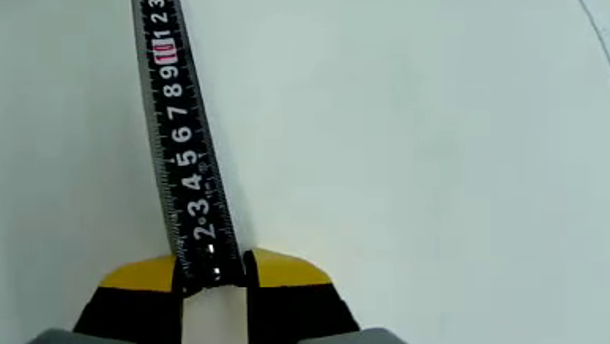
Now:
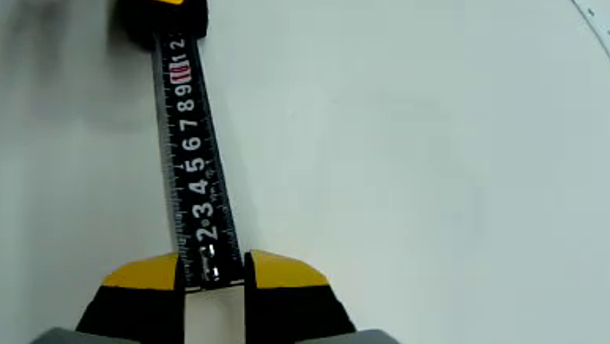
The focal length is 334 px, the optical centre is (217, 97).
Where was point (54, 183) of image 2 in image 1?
[28, 4]
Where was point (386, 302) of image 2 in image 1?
[310, 78]
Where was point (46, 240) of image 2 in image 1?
[16, 46]
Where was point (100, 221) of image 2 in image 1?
[62, 22]
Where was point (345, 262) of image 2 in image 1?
[268, 39]
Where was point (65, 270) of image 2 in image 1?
[28, 66]
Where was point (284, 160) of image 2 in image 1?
out of view
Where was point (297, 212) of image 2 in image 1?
[224, 0]
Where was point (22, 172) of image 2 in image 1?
[2, 3]
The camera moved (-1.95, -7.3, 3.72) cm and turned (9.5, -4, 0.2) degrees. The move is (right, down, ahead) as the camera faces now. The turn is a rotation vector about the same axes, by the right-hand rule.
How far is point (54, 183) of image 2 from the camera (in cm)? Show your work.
Match in image 1: (28, 4)
Lens distortion: too large to triangulate
Estimated depth: about 15.9 cm
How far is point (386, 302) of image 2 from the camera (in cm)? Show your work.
Match in image 1: (310, 78)
Lens distortion: too large to triangulate
Estimated depth: about 11.1 cm
